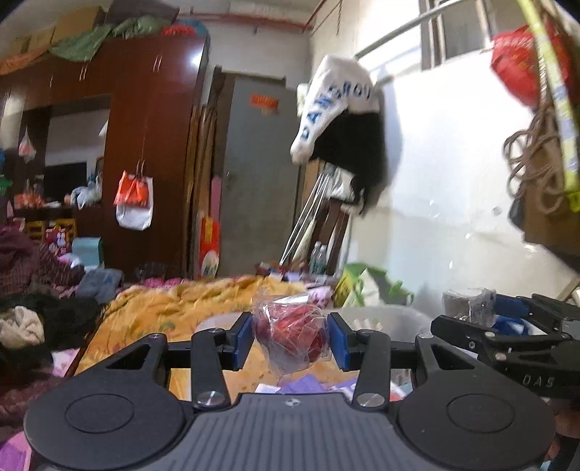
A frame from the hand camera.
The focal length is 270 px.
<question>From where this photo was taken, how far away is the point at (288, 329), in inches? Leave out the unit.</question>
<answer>5.0</answer>
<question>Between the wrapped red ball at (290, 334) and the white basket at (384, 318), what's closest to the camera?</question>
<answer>wrapped red ball</answer>
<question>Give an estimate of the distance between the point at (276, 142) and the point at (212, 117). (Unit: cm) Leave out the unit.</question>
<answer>69.2</answer>
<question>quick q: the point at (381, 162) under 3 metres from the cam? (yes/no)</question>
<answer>Yes.</answer>
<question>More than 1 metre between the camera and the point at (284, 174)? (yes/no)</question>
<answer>Yes.</answer>
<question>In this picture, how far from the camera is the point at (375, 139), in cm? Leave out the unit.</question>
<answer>122.1</answer>
